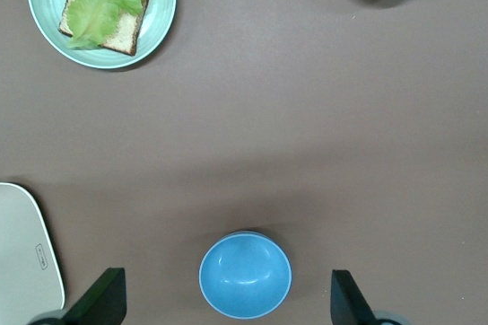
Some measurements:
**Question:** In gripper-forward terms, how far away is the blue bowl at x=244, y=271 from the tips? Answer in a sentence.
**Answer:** In the pointing direction, the distance still to close between the jaws and the blue bowl at x=244, y=271 is 0.366 meters.

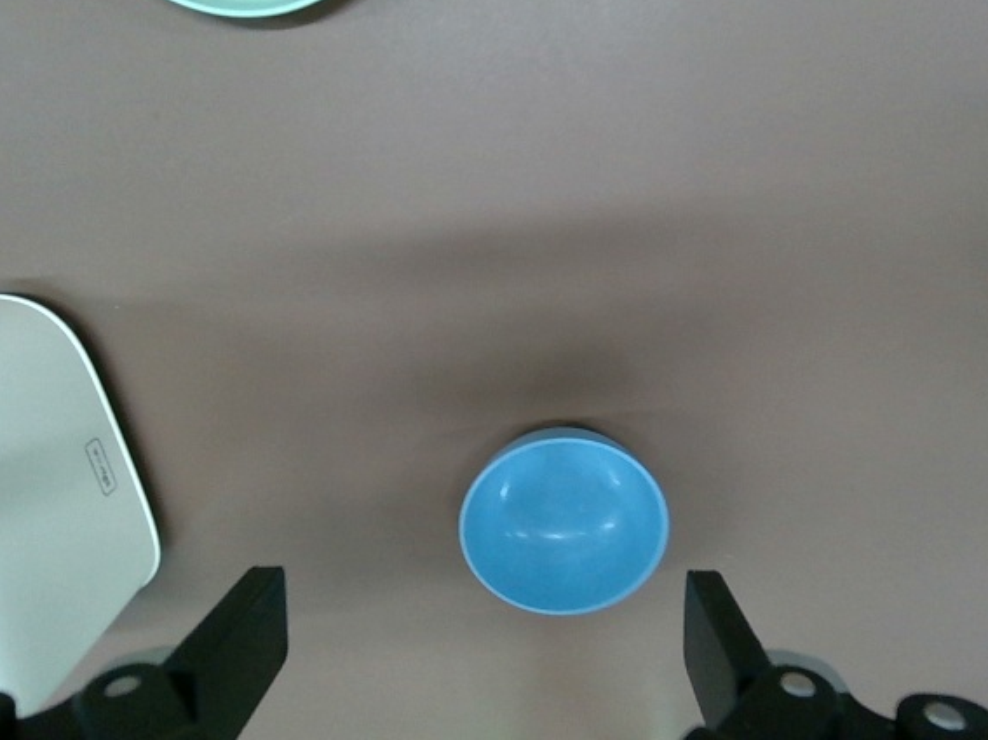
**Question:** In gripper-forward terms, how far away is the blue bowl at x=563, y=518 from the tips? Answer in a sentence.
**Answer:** In the pointing direction, the distance still to close between the jaws and the blue bowl at x=563, y=518 is 0.307 meters.

